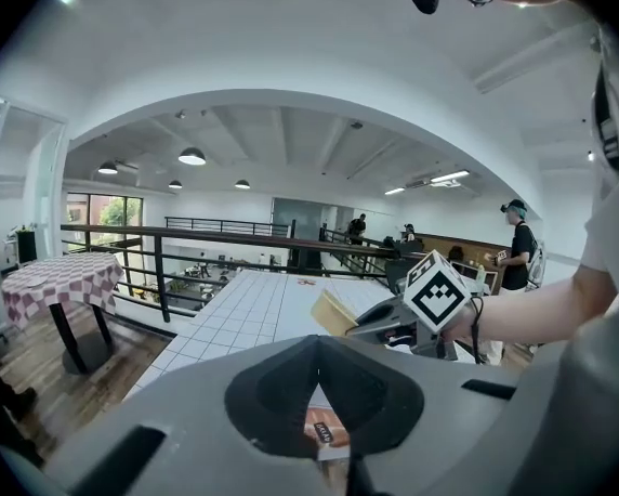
Estimate how far from the lens the spot at (188, 324) is. (in metres) No need to be exact. Use a full sentence.

The z-distance from the camera to the spot at (188, 324) is 0.5 metres.

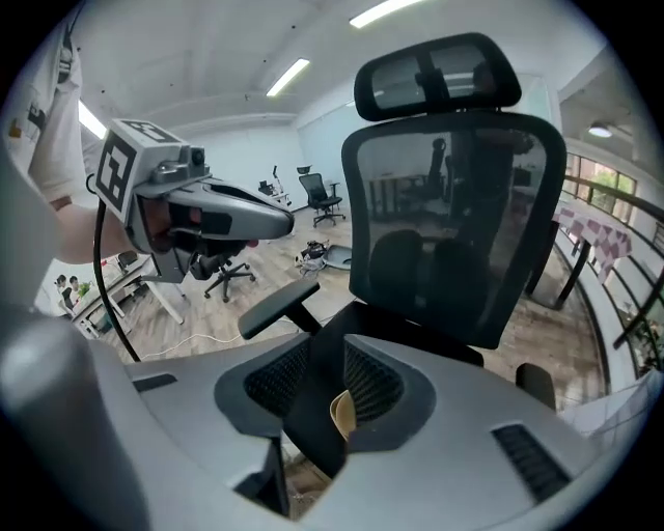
Estimate how far from the lens the spot at (338, 203) is. (in metres) No need to be exact. Use a full sentence.

The z-distance from the camera to the spot at (338, 203) is 3.7 metres.

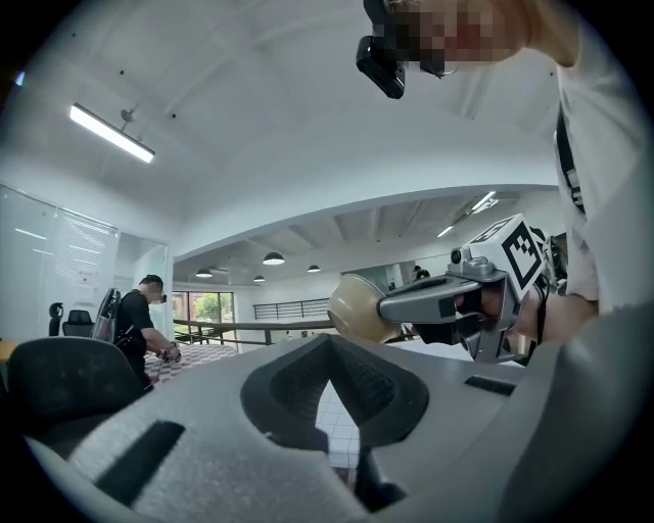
Estimate how far from the lens the spot at (401, 210) is. (in metres) No need to be exact. Use a full sentence.

The z-distance from the camera to the spot at (401, 210) is 4.7 metres.

